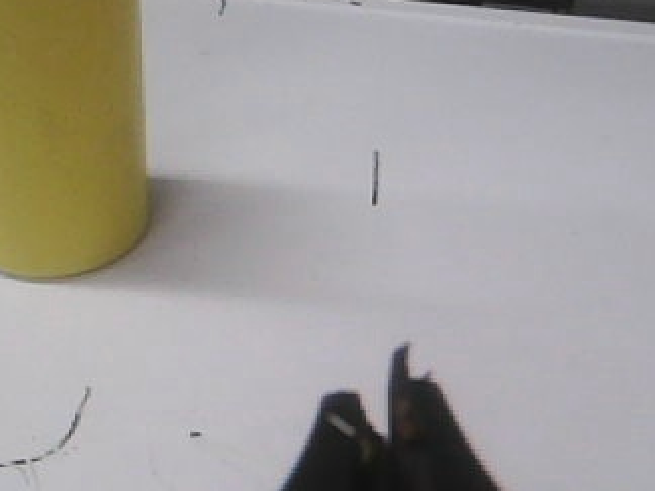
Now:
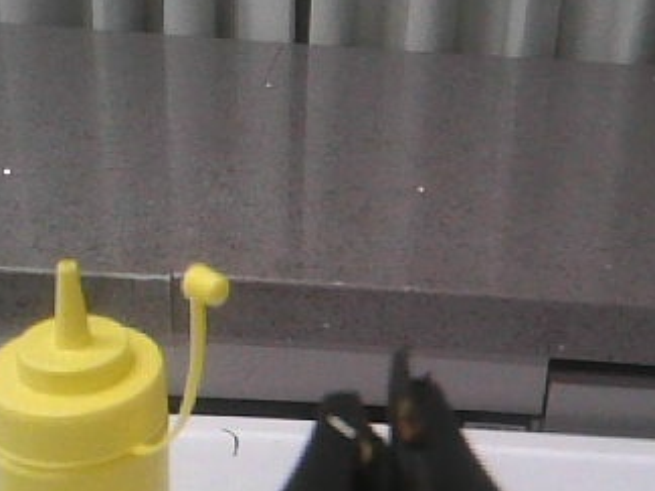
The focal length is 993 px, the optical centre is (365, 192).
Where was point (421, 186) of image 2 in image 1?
out of view
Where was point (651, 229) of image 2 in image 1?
out of view
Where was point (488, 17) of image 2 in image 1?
out of view
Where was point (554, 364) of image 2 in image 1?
out of view
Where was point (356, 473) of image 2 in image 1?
on the gripper
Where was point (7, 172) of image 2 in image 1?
out of view
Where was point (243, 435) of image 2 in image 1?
out of view
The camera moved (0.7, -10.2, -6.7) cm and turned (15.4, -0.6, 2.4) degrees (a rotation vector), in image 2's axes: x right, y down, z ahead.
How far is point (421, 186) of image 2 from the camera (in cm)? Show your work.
Match in image 1: out of view, so can't triangulate
Depth by eye ≈ 73.2 cm
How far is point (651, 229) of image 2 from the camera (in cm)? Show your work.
Match in image 1: out of view, so can't triangulate
Depth by eye ≈ 68.4 cm
